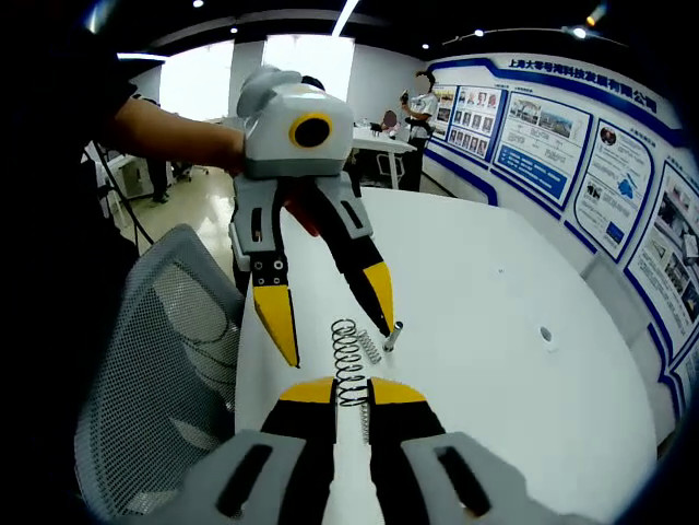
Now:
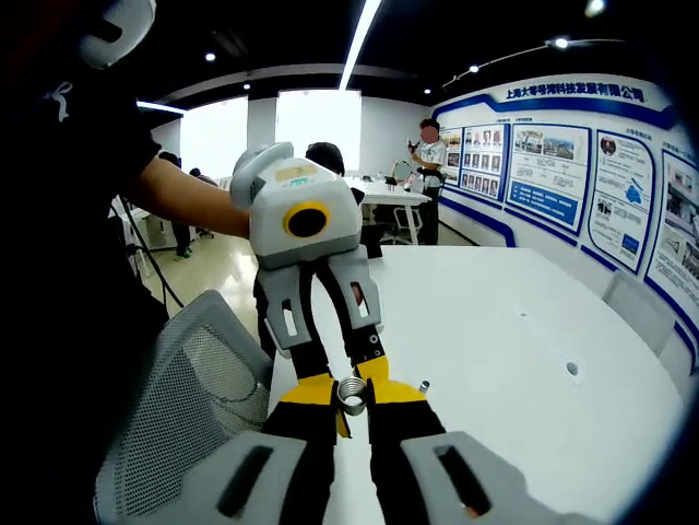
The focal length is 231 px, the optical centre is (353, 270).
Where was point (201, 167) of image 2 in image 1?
[180, 112]
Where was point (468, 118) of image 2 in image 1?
[464, 78]
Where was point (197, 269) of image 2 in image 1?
[173, 213]
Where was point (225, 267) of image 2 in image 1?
[202, 210]
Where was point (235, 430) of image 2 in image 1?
[208, 373]
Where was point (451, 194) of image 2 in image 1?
[437, 147]
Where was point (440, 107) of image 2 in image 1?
[437, 63]
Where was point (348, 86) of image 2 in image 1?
[342, 33]
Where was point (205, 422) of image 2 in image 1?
[178, 367]
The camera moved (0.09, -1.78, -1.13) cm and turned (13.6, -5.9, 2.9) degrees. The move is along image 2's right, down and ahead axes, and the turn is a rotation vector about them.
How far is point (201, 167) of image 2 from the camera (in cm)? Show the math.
In image 1: (180, 112)
Lens distortion: too large to triangulate
Depth ≈ 384.9 cm
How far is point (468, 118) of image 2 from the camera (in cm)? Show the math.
In image 1: (464, 78)
Lens distortion: too large to triangulate
Depth ≈ 282.1 cm
